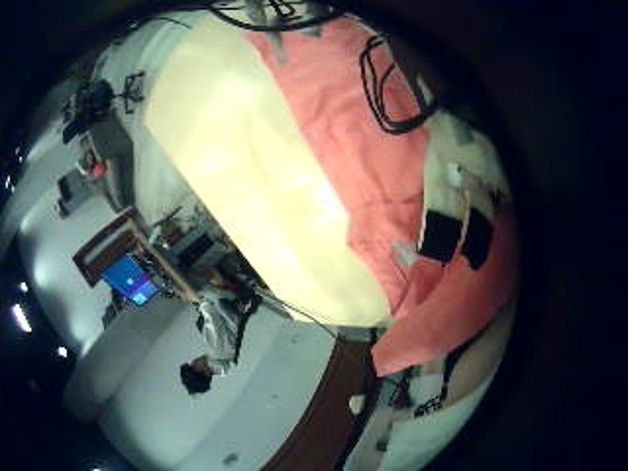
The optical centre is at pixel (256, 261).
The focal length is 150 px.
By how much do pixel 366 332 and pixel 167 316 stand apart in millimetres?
2527

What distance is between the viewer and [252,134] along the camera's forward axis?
16.8cm

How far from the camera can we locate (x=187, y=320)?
2.02m

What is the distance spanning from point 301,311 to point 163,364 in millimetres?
2223

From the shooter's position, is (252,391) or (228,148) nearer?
(228,148)

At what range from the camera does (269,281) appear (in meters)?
0.40

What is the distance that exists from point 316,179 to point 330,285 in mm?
209

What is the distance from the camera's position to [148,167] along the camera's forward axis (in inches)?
66.10

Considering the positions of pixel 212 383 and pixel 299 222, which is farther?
pixel 212 383

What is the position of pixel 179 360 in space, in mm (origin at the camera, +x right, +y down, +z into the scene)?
(-1047, 1348, 1612)

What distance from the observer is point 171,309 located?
84.74 inches

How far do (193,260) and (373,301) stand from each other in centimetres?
177.0

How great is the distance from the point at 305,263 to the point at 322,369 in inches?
62.62

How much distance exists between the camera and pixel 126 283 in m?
1.23

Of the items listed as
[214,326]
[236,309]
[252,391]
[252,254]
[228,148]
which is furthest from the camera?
[252,391]

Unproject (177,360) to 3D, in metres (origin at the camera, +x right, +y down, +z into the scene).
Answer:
(-1.078, 1.353, 1.610)

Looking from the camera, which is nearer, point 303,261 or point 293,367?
point 303,261

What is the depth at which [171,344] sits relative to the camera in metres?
1.76

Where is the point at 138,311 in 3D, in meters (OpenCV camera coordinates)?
(-2.086, 0.881, 2.068)

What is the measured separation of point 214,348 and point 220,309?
1.008 feet

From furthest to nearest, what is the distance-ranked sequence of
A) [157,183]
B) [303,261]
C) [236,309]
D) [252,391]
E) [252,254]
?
[157,183]
[252,391]
[236,309]
[252,254]
[303,261]

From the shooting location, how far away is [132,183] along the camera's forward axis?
2369 mm

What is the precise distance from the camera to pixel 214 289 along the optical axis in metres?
1.15
